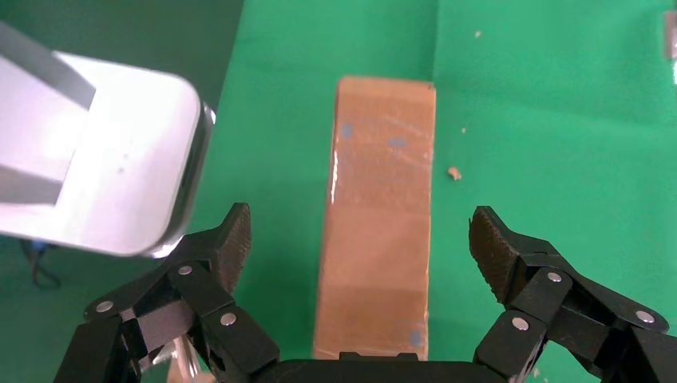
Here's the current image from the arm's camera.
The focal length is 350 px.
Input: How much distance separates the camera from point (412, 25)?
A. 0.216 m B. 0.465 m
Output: B.
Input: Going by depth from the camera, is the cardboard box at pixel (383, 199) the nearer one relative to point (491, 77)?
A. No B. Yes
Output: B.
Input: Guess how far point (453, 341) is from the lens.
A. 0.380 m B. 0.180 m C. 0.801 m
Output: A.
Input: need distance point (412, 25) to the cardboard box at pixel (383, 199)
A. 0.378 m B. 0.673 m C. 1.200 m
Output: A.
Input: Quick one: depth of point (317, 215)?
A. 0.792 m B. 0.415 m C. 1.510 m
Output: B.
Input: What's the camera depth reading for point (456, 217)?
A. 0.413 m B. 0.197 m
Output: A.
